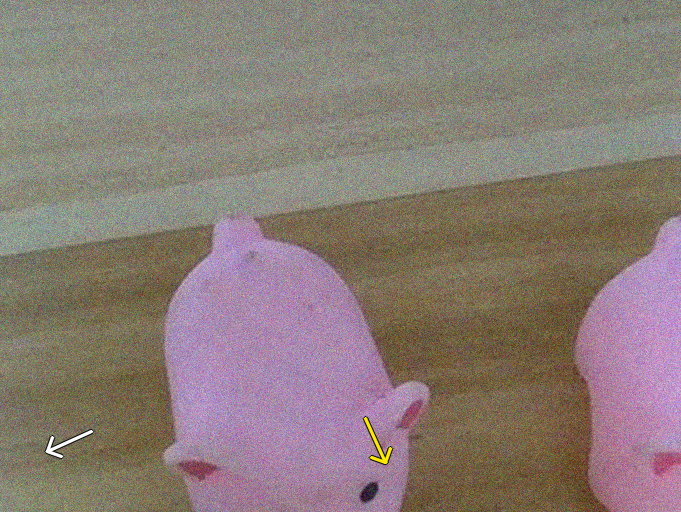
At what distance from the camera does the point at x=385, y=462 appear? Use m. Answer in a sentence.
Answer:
In camera coordinates, the point at x=385, y=462 has a depth of 0.101 meters.
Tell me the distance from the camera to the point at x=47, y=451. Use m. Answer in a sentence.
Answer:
The estimated depth of the point at x=47, y=451 from the camera is 0.122 meters.
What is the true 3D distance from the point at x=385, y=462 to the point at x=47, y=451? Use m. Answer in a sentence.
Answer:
The segment joining the point at x=385, y=462 and the point at x=47, y=451 has a length of 0.054 meters.
